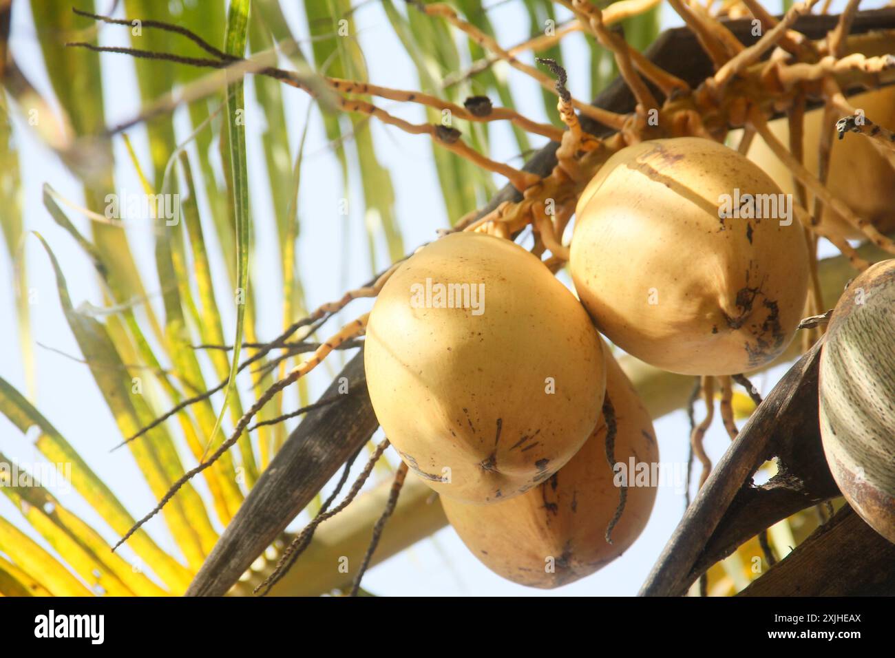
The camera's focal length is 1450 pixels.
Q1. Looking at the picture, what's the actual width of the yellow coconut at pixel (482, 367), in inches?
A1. 6.9

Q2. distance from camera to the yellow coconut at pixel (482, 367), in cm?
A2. 106.7

